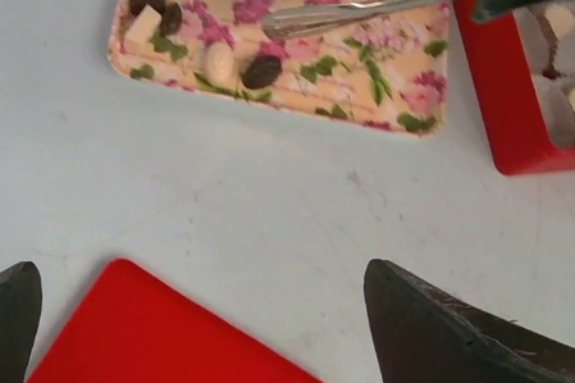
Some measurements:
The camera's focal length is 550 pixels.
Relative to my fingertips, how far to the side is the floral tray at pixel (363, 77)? 14.1 centimetres right
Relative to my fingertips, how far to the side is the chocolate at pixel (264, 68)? 5.0 centimetres right
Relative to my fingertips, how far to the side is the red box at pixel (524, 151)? 26.8 centimetres right
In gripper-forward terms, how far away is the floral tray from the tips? 32.0 centimetres
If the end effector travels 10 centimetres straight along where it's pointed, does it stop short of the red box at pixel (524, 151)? Yes
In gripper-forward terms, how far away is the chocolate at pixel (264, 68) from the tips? 30.4 centimetres
